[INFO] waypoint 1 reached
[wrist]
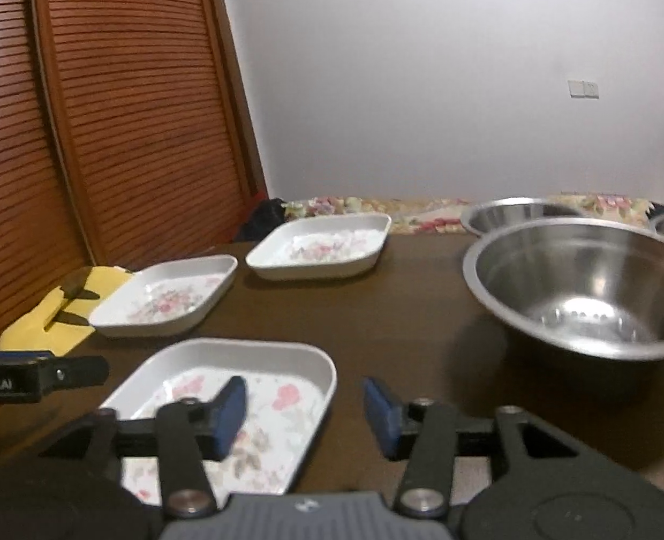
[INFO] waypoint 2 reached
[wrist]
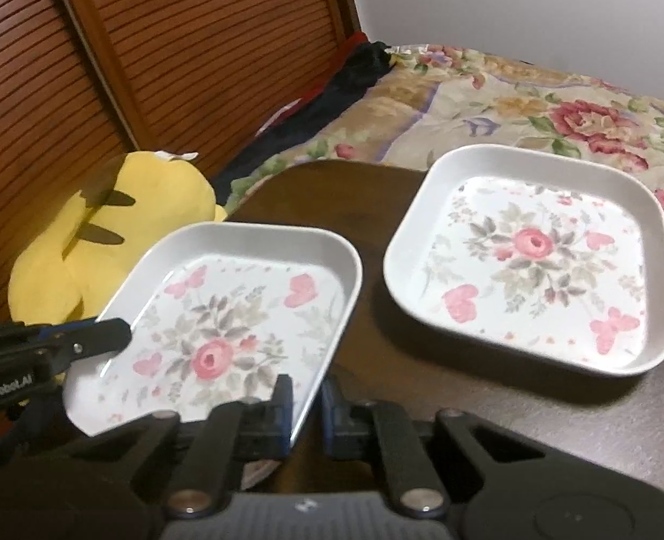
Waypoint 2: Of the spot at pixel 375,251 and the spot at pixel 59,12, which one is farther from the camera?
Looks like the spot at pixel 59,12.
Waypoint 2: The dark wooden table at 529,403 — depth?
I'd say 14.0cm.
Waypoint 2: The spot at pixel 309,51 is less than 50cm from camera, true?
nope
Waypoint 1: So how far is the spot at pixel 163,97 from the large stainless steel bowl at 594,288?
Just about 113.5cm.
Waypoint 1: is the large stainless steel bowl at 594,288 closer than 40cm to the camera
yep
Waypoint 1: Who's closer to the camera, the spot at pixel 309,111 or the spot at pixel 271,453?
the spot at pixel 271,453
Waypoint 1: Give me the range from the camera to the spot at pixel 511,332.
Roughly 18.5cm from the viewpoint.
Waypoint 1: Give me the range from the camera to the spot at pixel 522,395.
I'd say 19.3cm.
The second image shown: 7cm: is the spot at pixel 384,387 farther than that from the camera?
yep
